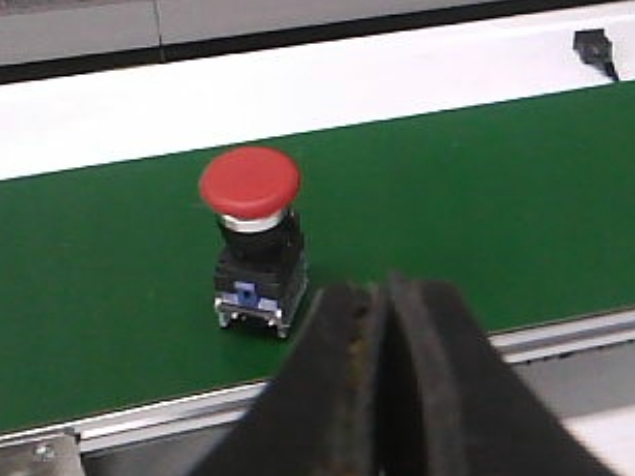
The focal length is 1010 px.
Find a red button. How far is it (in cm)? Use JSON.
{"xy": [251, 183], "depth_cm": 37.5}
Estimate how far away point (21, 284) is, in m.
0.45
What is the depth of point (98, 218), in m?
0.48
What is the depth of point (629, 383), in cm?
48.6
